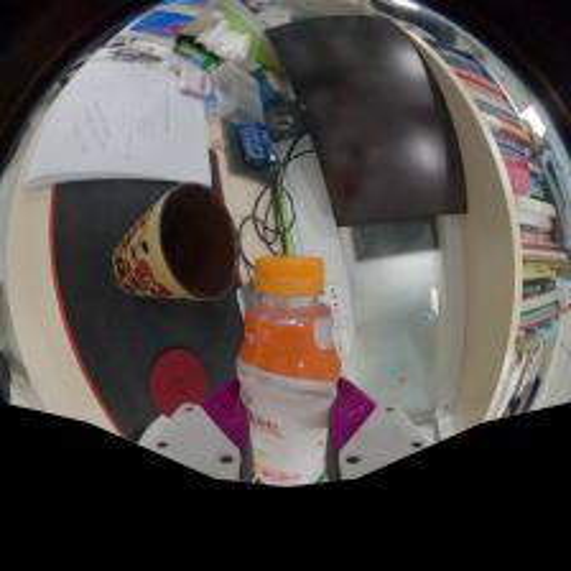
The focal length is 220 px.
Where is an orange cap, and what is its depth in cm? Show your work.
Position in the image: (279, 268)
Edge pixels: (289, 258), (289, 294)
Size in pixels = 294 − 258 = 36 px
Actual size ≈ 1.6 cm
Distance from the camera = focal length × actual size ÷ size in pixels = 220 × 1.6 ÷ 36 = 9.8 cm
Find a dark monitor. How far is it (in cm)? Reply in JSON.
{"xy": [383, 133], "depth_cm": 33.3}
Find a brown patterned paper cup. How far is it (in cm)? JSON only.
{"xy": [184, 245], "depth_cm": 20.4}
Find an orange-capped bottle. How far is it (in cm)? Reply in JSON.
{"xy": [289, 368], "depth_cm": 9.4}
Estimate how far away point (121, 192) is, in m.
0.171
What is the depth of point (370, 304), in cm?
54.3
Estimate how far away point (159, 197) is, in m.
0.223
